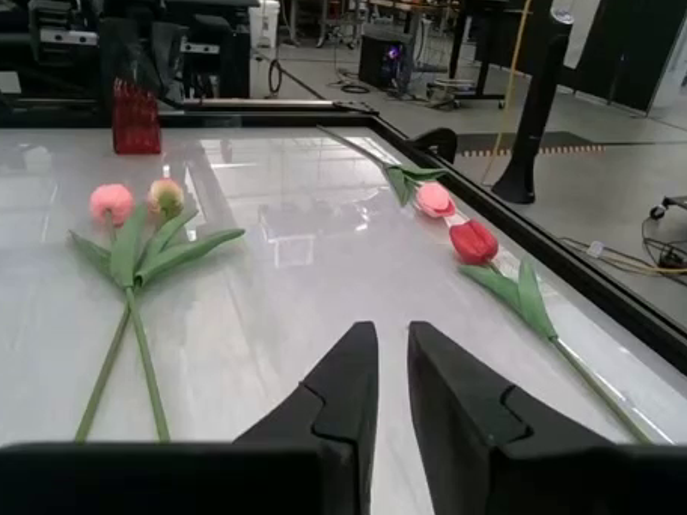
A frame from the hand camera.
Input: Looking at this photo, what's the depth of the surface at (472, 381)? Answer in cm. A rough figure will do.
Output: about 7 centimeters
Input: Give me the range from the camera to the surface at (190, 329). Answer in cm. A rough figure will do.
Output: about 32 centimeters
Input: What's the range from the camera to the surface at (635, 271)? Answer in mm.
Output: about 2378 millimeters
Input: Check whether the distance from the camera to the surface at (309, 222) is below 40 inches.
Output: yes
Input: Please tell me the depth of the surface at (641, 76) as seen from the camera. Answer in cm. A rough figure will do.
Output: about 529 centimeters
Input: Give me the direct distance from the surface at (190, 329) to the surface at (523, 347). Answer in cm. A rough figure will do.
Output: about 23 centimeters
